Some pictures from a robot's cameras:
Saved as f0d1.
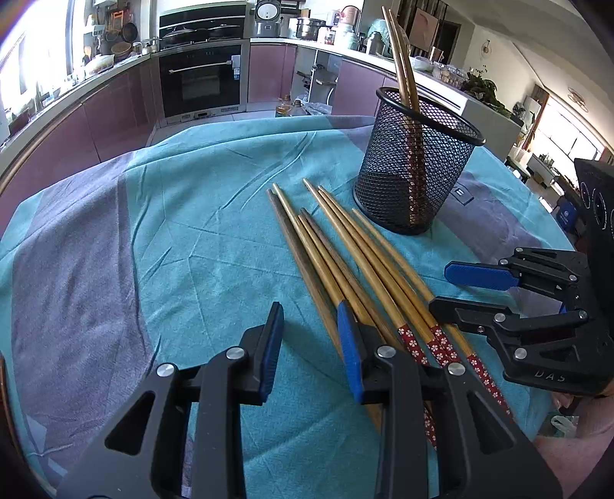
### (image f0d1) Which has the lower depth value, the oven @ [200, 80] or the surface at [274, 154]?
The surface at [274, 154].

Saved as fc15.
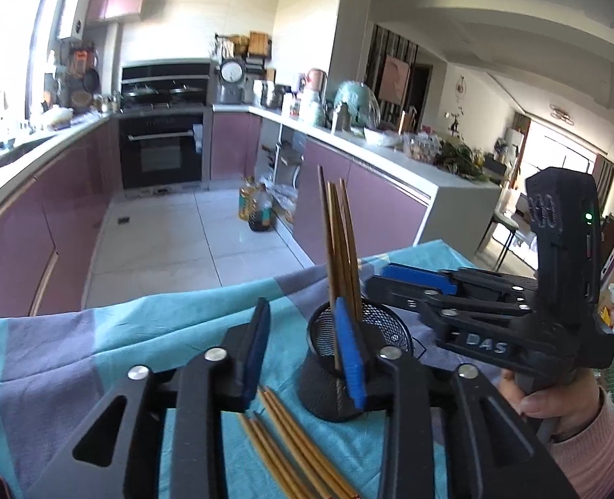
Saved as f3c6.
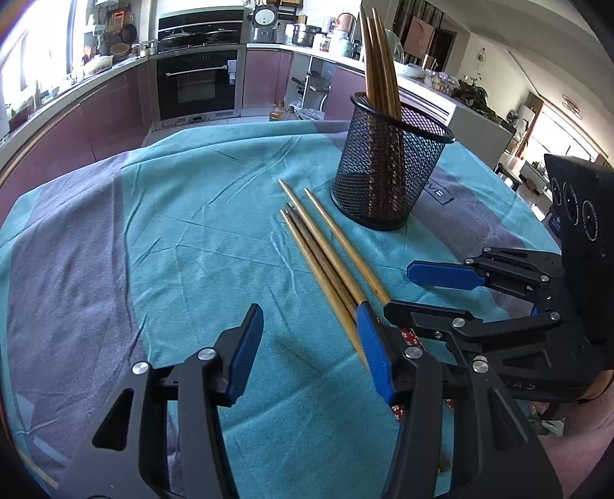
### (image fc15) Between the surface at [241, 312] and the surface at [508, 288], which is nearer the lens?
The surface at [508, 288].

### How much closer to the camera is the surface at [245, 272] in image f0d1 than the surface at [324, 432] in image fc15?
70 millimetres.

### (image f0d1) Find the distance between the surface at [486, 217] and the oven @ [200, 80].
Roughly 2428 millimetres.

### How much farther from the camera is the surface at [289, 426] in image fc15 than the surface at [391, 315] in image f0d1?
80 millimetres.

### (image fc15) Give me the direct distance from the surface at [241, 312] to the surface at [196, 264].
Roughly 1318 millimetres.

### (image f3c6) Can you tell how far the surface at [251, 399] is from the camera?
Roughly 100 millimetres.

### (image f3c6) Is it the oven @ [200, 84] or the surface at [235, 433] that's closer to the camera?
The surface at [235, 433].

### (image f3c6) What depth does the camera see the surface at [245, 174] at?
Roughly 217 millimetres.

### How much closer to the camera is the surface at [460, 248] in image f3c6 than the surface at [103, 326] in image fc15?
38 millimetres.

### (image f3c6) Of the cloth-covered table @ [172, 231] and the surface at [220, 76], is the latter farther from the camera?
Yes.

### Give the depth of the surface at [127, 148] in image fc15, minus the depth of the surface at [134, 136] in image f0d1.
603 millimetres.

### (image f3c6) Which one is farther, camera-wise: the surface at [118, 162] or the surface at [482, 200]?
The surface at [482, 200].

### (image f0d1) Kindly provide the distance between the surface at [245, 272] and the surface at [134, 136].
Roughly 1727 millimetres.

